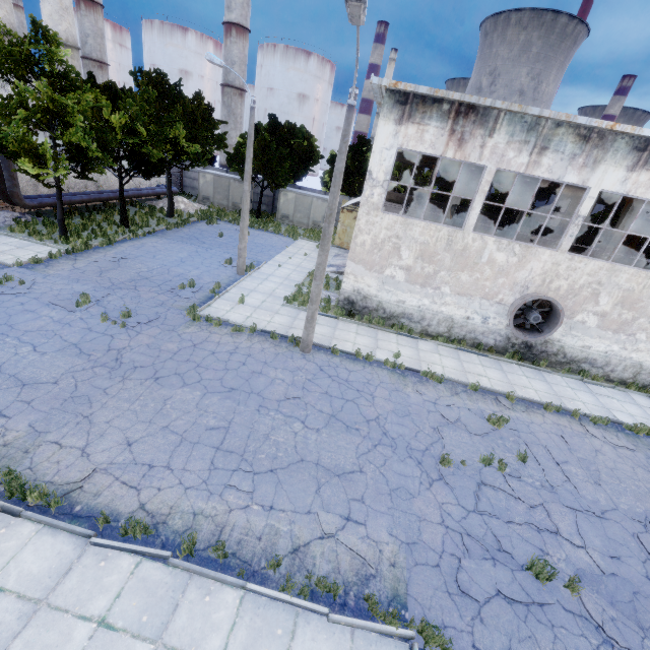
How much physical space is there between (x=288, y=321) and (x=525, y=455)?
34.2 feet

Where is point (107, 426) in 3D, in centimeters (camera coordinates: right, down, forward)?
(-561, 260, 838)

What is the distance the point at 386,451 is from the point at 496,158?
12.1 meters

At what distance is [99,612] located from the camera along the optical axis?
17.2ft

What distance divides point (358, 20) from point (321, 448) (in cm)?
1043

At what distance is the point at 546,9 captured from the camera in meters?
70.1

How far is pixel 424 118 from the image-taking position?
12.9 metres

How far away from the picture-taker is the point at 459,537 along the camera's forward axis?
750cm

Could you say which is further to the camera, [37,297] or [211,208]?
[211,208]

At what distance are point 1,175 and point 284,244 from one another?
18.0m

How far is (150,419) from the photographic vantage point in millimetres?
8805

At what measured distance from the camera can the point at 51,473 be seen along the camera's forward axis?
23.1ft

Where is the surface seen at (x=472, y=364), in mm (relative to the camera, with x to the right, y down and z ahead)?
(6835, 1808, 15031)

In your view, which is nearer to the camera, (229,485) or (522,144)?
(229,485)

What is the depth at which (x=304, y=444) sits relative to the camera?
9055mm

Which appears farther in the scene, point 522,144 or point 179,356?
point 522,144

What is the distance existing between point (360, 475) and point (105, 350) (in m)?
9.23

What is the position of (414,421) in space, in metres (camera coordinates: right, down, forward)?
(2.97, 3.21, 10.74)

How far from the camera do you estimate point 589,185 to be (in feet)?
42.2

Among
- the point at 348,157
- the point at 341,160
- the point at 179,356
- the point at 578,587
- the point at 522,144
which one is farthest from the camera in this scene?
the point at 348,157

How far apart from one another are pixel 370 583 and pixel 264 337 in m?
9.24

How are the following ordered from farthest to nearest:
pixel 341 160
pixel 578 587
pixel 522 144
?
pixel 522 144 → pixel 341 160 → pixel 578 587

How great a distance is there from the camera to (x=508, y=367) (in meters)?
15.4
